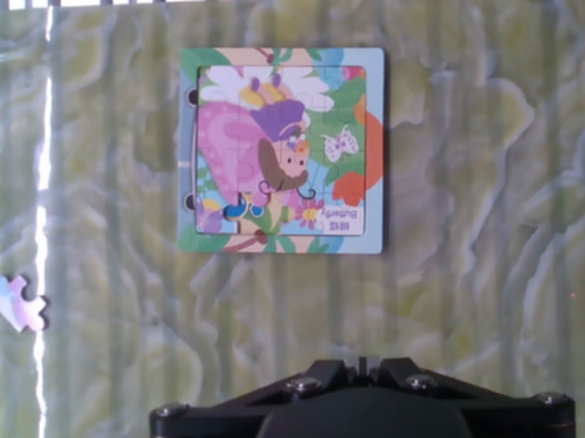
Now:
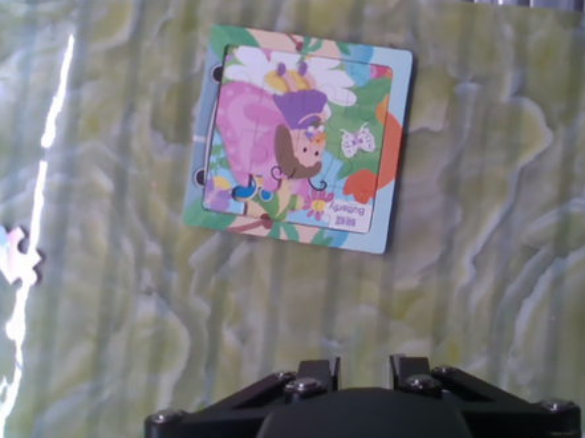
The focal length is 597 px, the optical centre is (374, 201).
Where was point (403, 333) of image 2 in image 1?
[413, 330]
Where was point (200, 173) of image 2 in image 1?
[190, 198]
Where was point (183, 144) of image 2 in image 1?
[169, 171]
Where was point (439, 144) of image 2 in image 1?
[422, 136]
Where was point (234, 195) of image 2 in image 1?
[225, 215]
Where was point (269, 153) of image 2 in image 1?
[255, 168]
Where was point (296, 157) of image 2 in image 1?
[282, 169]
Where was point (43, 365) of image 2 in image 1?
[61, 408]
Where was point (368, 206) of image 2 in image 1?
[359, 208]
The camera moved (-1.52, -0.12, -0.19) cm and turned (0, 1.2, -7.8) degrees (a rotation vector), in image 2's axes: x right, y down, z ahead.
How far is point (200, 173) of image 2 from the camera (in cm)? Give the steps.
In image 1: (190, 198)
Lens distortion: small
Without the rotation = (190, 198) rotated by (0, -1.2, 7.8) degrees = (178, 172)
Parallax in x = 178 - 200 = -22 px
Pixels from centre = 178 - 374 = -196 px
Depth = (focal length · move right - pixels from centre · move ahead) / parallax = (597 · (-1.52) - (-196) · (-0.19)) / (-22) = (-907.44 - 37.24) / (-22) = -944.68 / (-22) = 42.9 cm
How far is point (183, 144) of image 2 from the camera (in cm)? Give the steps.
In image 1: (169, 171)
Lens distortion: small
Without the rotation = (169, 171) rotated by (0, -1.2, 7.8) degrees = (161, 142)
Parallax in x = 161 - 183 = -22 px
Pixels from centre = 161 - 374 = -213 px
Depth = (focal length · move right - pixels from centre · move ahead) / parallax = (597 · (-1.52) - (-213) · (-0.19)) / (-22) = (-907.44 - 40.47) / (-22) = -947.91 / (-22) = 43.1 cm
